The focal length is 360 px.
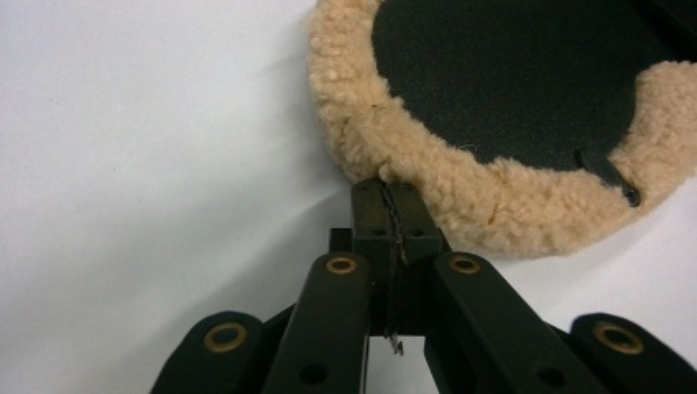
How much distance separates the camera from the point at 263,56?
140 millimetres

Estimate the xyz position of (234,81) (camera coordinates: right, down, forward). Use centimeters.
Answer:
(-4.3, -4.4, 13.4)

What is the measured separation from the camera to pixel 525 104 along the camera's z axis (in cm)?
12.3

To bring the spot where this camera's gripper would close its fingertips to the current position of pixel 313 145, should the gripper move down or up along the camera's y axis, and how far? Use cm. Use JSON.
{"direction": "up", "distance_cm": 2.0}

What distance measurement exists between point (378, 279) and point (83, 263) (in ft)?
0.290

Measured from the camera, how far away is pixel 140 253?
0.349 feet

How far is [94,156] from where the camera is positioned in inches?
4.60

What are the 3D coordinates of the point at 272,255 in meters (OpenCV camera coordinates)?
(-0.024, 0.018, 0.110)

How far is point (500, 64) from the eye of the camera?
0.130 meters

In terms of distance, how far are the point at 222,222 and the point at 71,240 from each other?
0.145 feet

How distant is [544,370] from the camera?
1.89 inches

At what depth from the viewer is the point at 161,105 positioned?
4.99 inches

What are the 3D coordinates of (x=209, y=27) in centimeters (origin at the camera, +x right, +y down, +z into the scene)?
(-5.6, -6.9, 14.3)

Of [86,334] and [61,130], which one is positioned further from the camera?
[61,130]

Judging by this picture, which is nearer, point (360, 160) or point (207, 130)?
point (360, 160)

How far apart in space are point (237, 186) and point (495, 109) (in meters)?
0.090

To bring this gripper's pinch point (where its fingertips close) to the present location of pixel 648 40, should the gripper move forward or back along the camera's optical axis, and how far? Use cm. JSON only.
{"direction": "forward", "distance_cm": 3.6}

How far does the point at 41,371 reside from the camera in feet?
0.303

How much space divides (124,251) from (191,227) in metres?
0.020

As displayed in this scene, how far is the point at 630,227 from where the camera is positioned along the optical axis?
122mm

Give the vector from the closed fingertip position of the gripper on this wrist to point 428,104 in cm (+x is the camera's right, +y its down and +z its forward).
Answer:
(1.6, -3.3, 0.6)

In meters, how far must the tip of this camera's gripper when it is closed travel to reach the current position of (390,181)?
0.012

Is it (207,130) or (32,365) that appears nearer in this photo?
(32,365)

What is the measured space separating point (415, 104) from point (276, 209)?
5.6 centimetres

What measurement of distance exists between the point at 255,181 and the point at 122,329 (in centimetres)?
5.7
